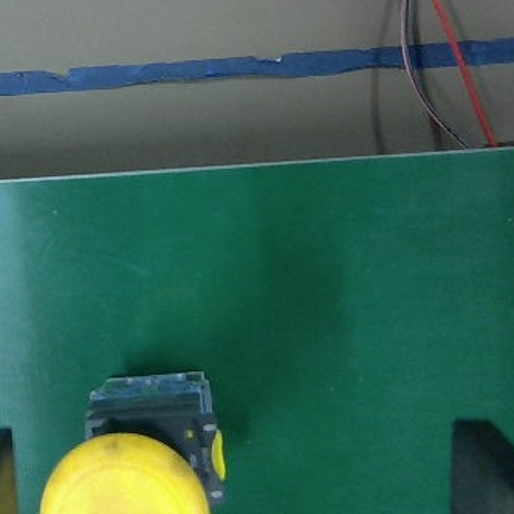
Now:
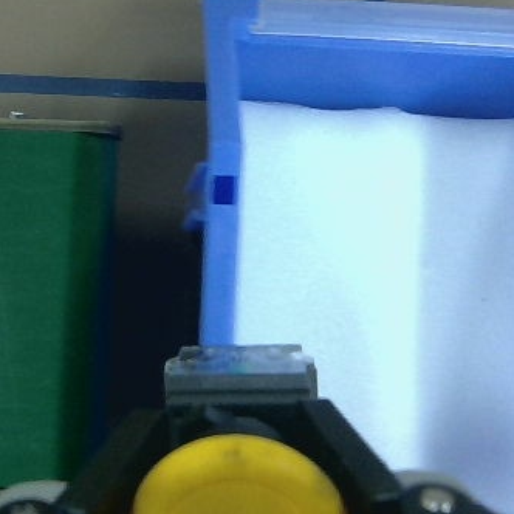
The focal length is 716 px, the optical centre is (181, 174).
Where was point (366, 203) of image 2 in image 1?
out of view
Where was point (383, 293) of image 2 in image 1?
out of view
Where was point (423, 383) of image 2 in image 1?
out of view
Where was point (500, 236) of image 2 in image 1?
out of view
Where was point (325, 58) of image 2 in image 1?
out of view
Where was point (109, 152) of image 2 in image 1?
out of view
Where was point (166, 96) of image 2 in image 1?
out of view
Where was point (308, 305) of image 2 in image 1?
out of view
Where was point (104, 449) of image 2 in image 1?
on the gripper
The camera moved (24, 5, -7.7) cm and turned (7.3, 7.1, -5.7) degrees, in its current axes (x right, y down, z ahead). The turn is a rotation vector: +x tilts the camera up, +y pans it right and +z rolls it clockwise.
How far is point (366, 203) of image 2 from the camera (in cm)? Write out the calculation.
Match in image 1: out of view, so can't triangulate
Depth by eye ≈ 35.3 cm
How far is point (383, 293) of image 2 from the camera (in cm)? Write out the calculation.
Match in image 1: out of view, so can't triangulate
Depth by eye ≈ 34.8 cm
